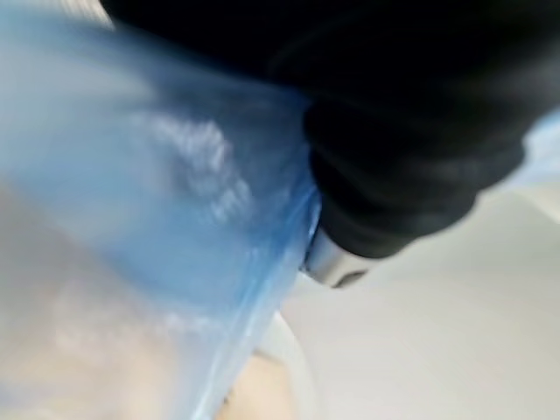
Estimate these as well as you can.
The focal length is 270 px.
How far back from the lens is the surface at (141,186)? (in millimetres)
119mm
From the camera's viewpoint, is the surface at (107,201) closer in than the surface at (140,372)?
yes
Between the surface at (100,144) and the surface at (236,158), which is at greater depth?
the surface at (100,144)
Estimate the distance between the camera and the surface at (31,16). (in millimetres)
114mm
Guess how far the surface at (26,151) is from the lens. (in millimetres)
120mm
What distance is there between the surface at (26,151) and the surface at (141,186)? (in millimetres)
54mm
